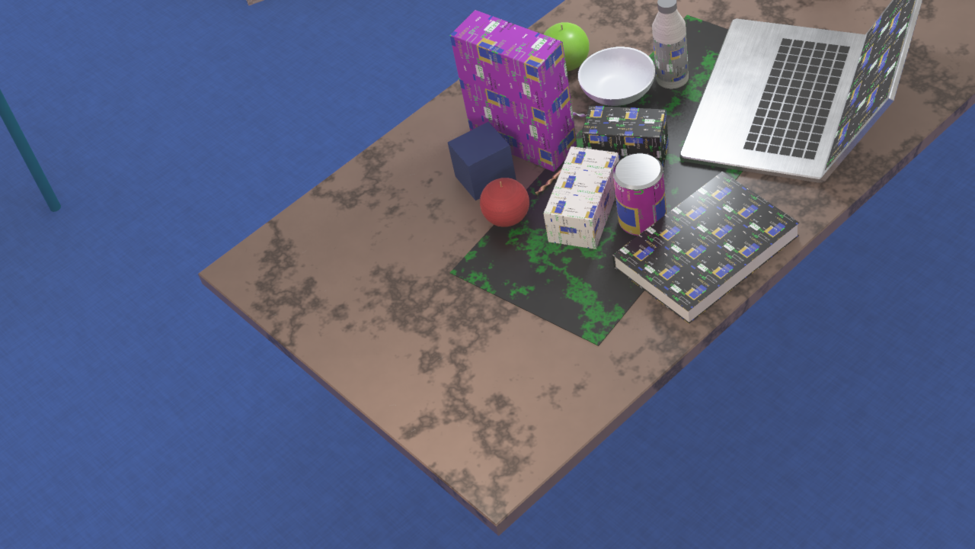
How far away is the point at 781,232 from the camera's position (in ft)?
7.314

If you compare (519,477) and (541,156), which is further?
(541,156)

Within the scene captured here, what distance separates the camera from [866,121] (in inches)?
86.68

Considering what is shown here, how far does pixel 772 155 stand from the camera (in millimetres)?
2355

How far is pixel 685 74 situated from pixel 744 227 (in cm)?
36.2

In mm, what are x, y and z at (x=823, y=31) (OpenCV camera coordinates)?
(557, -402, 2521)

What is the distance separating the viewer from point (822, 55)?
8.147 ft

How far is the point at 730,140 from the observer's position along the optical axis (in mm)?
2389

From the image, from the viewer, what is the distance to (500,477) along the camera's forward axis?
2059 millimetres

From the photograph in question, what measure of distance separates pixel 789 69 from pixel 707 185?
0.301 metres

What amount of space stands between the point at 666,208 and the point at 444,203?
0.357m

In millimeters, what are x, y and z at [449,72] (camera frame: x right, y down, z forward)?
(-98, -516, 3893)

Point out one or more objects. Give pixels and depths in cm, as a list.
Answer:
- bottle (669, 46): 243.3 cm
- book (705, 246): 223.2 cm

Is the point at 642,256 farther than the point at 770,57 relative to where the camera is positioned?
No

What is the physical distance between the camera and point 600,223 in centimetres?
229.9

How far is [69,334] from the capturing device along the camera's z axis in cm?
349.5

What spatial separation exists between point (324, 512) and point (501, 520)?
1127mm

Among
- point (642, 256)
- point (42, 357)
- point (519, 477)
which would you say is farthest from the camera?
point (42, 357)
